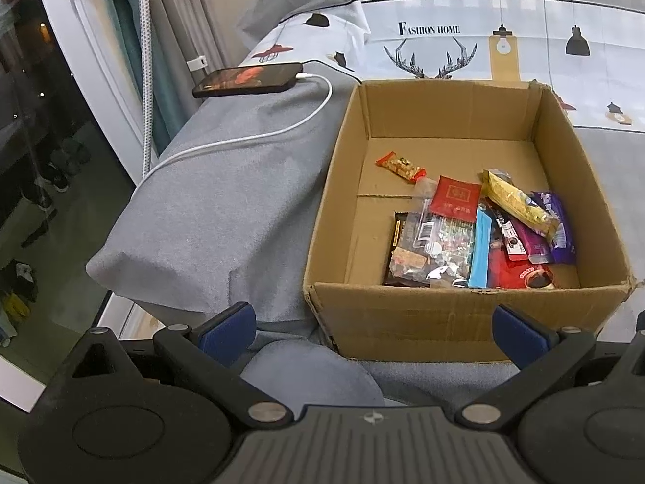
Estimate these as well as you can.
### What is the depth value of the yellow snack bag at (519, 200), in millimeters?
Estimated at 404 millimeters.

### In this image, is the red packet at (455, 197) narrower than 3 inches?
Yes

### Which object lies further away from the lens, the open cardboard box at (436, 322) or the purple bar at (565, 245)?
the purple bar

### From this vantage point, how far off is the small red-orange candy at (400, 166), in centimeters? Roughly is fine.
It's 49 centimeters away.

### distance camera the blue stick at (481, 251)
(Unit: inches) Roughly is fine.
15 inches or so.

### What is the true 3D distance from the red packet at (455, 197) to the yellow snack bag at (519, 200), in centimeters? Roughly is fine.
Roughly 8 centimeters in a straight line.

